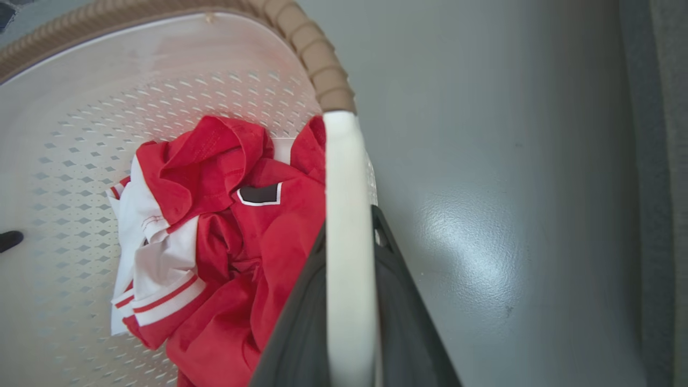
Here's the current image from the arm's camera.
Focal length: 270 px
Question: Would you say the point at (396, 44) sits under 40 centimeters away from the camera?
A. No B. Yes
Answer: B.

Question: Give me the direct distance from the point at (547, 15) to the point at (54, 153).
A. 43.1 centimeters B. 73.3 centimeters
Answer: A.

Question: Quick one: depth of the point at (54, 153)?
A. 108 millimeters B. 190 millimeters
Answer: B.

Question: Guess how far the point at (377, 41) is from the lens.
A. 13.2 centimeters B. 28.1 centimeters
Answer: B.

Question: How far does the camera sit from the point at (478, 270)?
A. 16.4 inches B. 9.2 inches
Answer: B.

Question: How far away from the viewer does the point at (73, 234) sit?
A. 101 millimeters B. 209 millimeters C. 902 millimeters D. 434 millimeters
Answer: B.

